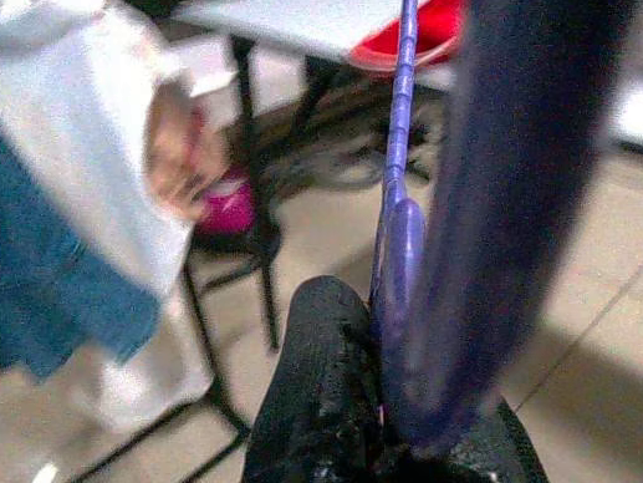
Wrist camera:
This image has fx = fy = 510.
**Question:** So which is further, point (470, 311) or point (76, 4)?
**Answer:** Point (76, 4)

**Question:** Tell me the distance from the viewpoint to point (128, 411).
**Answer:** 28.9 inches

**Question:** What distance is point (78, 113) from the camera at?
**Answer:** 20.0 inches

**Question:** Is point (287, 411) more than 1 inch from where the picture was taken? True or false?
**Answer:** True

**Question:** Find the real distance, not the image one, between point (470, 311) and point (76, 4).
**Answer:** 20.0 inches

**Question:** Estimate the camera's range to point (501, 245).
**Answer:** 2.7 inches

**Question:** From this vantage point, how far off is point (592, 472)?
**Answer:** 33.9 inches

